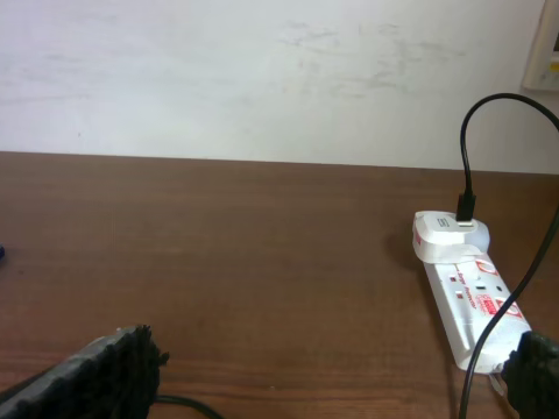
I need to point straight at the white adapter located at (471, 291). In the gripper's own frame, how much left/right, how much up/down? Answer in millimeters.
116 mm right / 132 mm down
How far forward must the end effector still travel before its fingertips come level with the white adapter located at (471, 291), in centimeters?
19.9 cm
